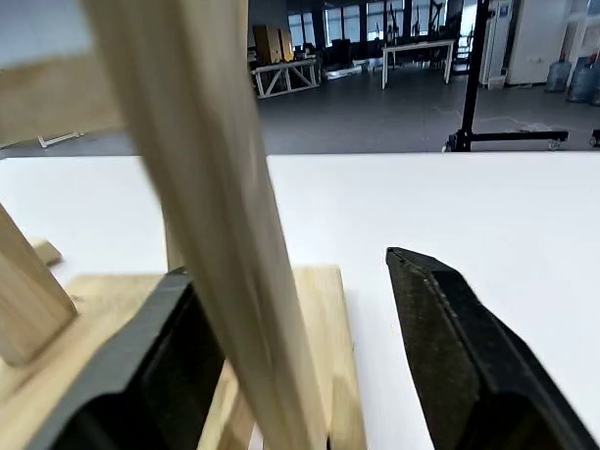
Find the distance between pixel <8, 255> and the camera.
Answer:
15.0 cm.
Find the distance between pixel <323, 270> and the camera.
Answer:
19.1 cm.
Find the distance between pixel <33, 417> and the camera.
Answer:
12.1 cm.
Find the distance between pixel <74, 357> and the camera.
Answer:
14.7 cm.
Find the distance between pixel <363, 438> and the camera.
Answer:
10.5 cm.
